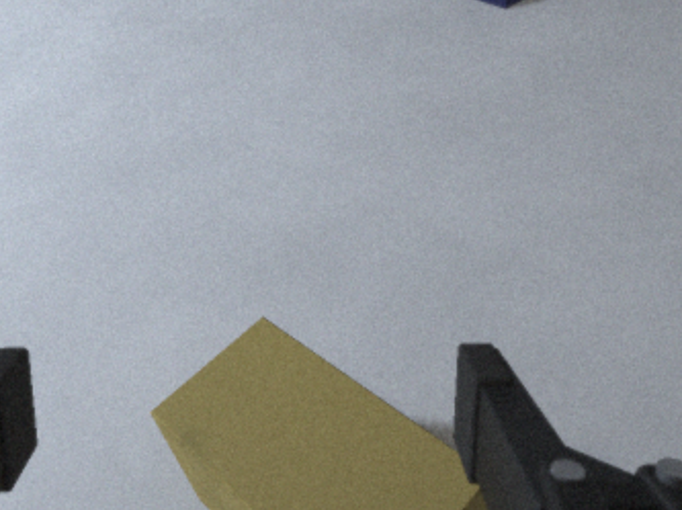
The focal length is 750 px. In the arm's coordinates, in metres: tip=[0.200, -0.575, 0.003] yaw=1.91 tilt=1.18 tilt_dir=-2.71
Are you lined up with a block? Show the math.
Block: at (336, 496)
Where the gripper would land if lowered straight down: (283, 480)
Offset right in the picture ~ 0.012 m
Offset up in the picture ~ -0.005 m
Picture right, in the arm's axes = (cos(yaw), sin(yaw)) = (cos(1.91), sin(1.91)) = (-0.333, 0.943)
Picture up, in the arm's axes = (-sin(yaw), cos(yaw)) = (-0.943, -0.333)
Move = offset right * picture right + offset up * picture up = 0.012 * (-0.333, 0.943) + (-0.005) * (-0.943, -0.333) = (0.001, 0.013) m
Target = tip + move = (0.200, -0.575) + (0.001, 0.013) = (0.201, -0.562) m
Length of the move = sqrt(0.001**2 + 0.013**2) = 0.013 m
Lined up (within 0.02 m)? 0.013 < 0.02, so yes
